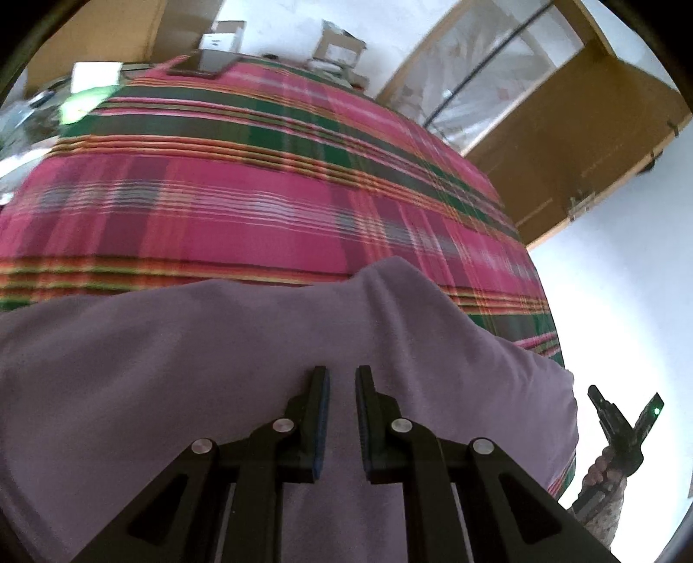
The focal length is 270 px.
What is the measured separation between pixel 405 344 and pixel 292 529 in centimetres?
12.4

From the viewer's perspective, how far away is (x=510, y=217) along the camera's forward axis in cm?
51.5

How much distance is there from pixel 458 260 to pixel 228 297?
0.247 metres

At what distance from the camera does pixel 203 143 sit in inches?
6.83

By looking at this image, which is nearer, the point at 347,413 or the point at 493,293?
the point at 347,413

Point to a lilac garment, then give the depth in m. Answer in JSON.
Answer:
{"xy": [217, 347], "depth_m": 0.108}

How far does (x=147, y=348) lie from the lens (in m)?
0.092

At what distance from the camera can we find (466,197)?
15.53 inches

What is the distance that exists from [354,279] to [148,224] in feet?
0.453

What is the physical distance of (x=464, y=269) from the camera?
27.5cm

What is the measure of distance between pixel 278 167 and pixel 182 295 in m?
0.148

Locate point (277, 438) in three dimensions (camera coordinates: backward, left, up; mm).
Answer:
(-72, 20, -41)

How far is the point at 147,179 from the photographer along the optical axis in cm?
13.7

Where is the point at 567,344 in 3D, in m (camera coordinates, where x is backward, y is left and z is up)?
(-0.972, -1.129, -0.202)

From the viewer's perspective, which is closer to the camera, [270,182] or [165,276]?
[165,276]

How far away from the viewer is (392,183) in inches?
10.95

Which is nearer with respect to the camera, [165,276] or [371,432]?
[371,432]

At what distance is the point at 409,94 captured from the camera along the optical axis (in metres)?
1.248
